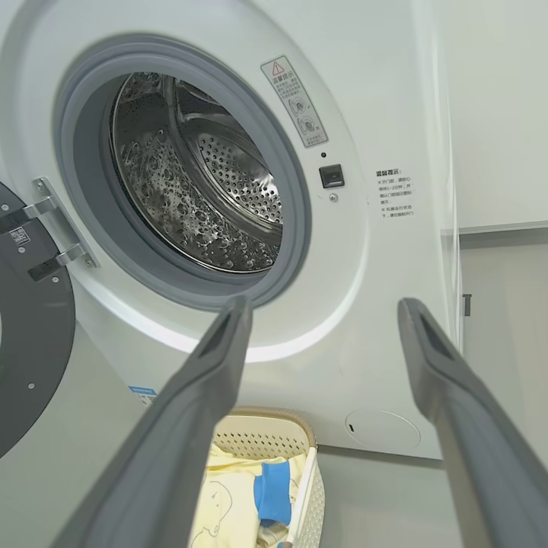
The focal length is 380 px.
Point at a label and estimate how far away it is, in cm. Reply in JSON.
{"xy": [293, 102], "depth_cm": 31.4}
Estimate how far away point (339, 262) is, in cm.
39.0
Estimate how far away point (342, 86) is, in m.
0.282
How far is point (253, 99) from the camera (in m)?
0.325
